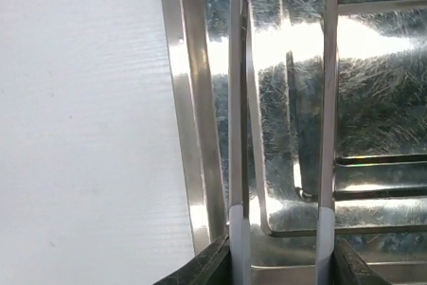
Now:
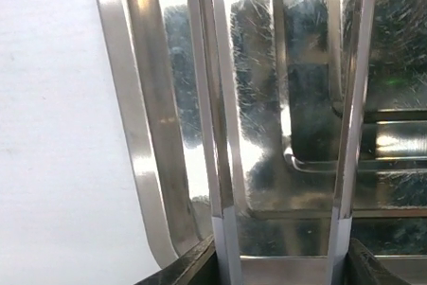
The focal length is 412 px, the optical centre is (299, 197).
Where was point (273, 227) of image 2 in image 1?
[287, 243]
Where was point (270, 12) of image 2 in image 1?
[286, 94]
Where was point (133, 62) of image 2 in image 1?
[193, 126]
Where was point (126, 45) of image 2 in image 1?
[189, 116]
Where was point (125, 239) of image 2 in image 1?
[175, 256]
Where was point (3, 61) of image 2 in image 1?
[99, 127]
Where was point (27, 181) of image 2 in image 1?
[105, 213]
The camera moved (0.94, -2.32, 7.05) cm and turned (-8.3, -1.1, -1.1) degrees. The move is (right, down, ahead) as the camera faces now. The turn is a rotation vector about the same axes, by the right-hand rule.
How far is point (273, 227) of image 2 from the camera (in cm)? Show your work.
Match in image 1: (287, 243)
Lens distortion: small
Corrected for the turn = (287, 243) rotated by (8.3, 1.1, 1.1) degrees = (295, 183)
Parallax in y = 183 - 227 = -44 px
Pixels from centre = 183 - 197 = -14 px
Depth = (focal length * move down - pixels from centre * move ahead) / parallax = (412 * (-2.32) - (-14) * 7.05) / (-44) = (-955.84 - (-98.7)) / (-44) = -857.14 / (-44) = 19.5 cm
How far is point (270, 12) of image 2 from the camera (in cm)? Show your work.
Match in image 1: (286, 94)
Lens distortion: small
Corrected for the turn = (286, 94) rotated by (8.3, 1.1, 1.1) degrees = (296, 28)
Parallax in x = 296 - 270 = 26 px
Pixels from centre = 296 - 299 = -3 px
Depth = (focal length * move right - pixels from centre * move ahead) / parallax = (412 * 0.94 - (-3) * 7.05) / 26 = (387.28 - (-21.15)) / 26 = 408.43 / 26 = 15.7 cm
